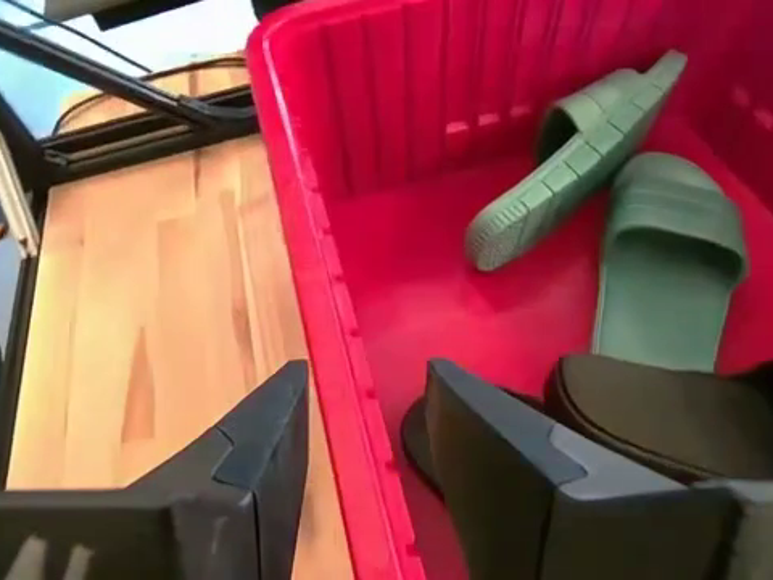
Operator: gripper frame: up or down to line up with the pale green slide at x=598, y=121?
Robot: up
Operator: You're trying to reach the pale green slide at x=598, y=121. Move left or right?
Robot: right
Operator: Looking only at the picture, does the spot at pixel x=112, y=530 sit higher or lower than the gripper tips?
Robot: lower
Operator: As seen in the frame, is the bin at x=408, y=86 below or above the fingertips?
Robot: above
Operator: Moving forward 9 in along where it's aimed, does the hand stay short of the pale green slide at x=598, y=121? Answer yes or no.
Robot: yes
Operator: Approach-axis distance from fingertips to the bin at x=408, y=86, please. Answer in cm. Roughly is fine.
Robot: 39 cm
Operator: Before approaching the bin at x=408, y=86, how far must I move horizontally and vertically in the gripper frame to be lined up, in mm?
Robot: right 62 mm / up 64 mm
